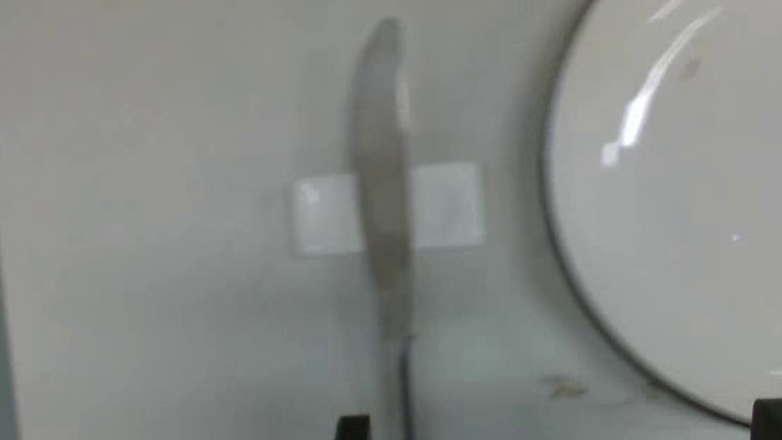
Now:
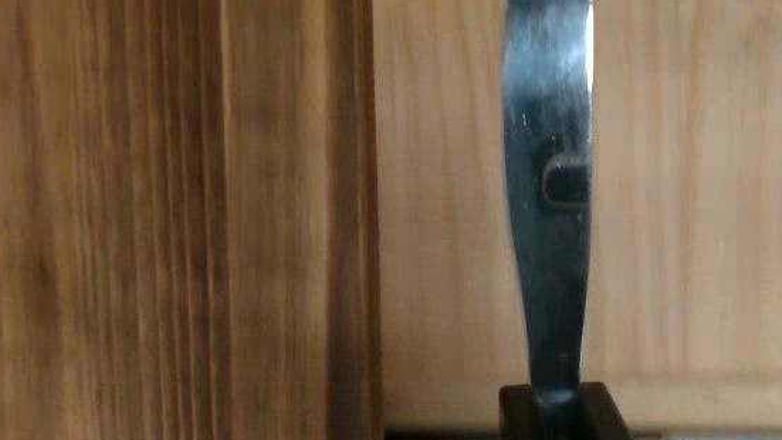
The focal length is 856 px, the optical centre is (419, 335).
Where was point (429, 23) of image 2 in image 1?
out of view
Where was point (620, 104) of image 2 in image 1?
out of view
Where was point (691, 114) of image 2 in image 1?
out of view
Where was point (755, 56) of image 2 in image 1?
out of view
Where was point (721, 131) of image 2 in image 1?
out of view
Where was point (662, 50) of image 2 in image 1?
out of view
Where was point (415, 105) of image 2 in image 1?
out of view
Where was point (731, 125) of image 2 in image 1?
out of view
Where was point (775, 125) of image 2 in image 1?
out of view
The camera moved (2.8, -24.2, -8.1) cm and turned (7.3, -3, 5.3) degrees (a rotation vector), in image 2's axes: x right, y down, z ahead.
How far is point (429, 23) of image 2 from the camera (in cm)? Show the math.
In image 1: out of view, so can't triangulate
Depth: about 38.5 cm
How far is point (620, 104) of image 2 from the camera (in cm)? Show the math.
In image 1: out of view, so can't triangulate
Depth: about 37.1 cm
